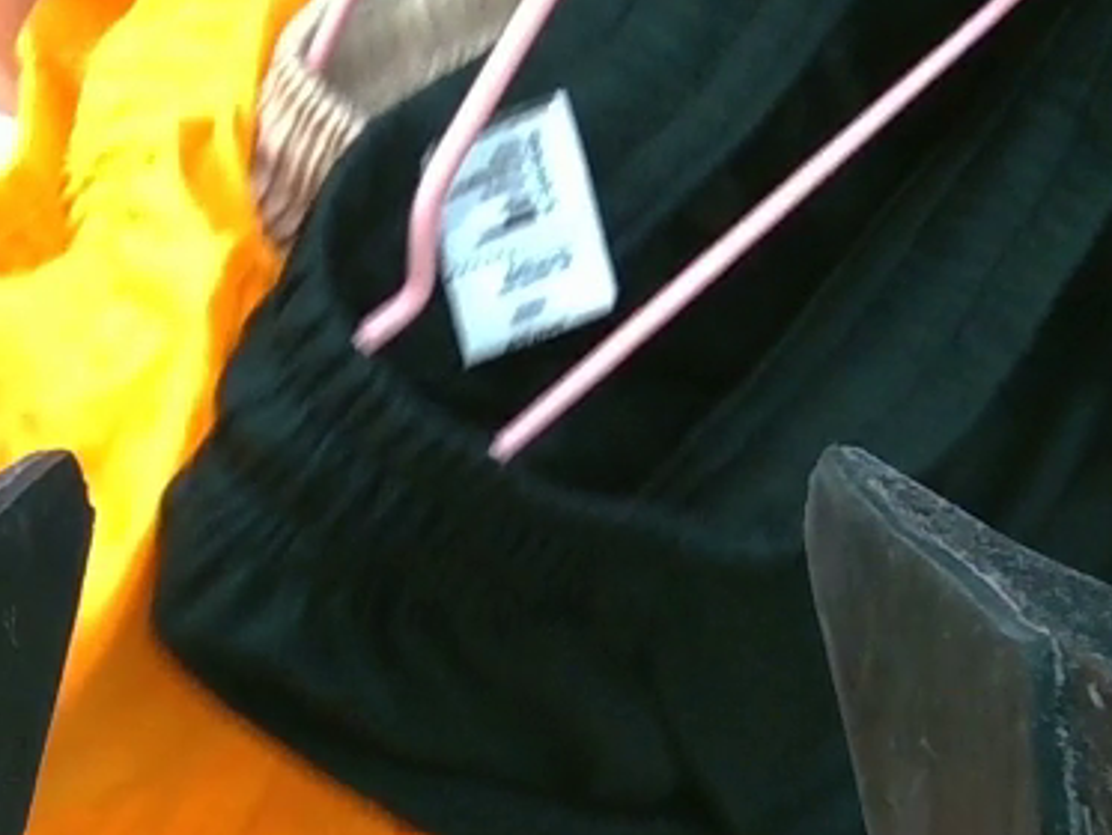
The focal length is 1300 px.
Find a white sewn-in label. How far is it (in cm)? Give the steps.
Location: (529, 254)
Endpoints: (490, 127), (544, 338)
Span in the image = √((544 − 490)² + (338 − 127)²) = 218 px
Actual span ≈ 4.0 cm
Distance = focal length × actual span / span in the image = 1300 × 4.0 / 218 = 23.9 cm
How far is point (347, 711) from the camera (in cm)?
22.2
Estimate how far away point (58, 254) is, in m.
0.284
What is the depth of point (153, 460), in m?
0.220
